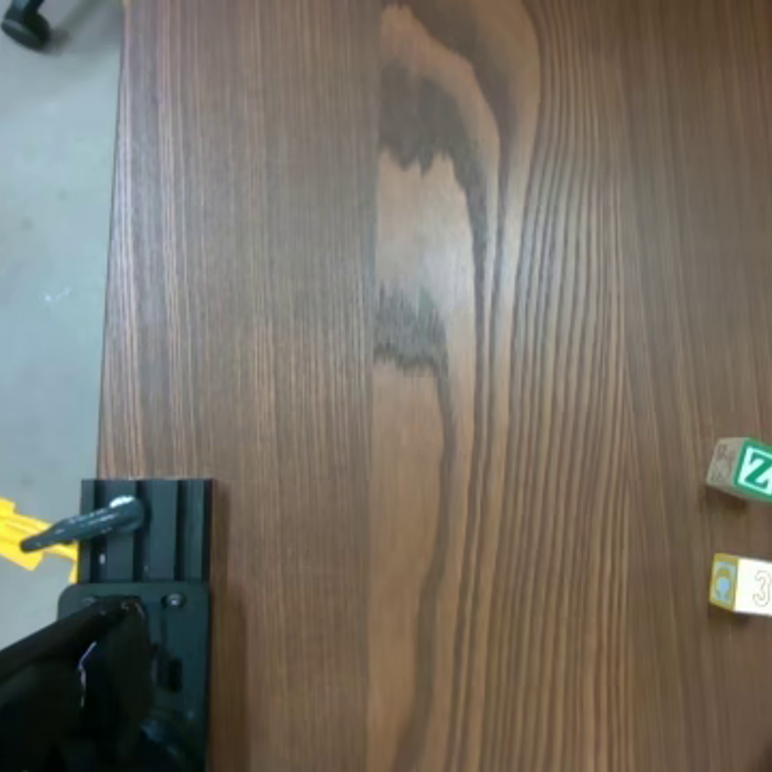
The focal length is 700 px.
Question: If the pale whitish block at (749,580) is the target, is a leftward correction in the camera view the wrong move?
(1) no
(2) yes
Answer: 2

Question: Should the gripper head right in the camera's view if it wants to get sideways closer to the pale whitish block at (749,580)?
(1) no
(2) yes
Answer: 2

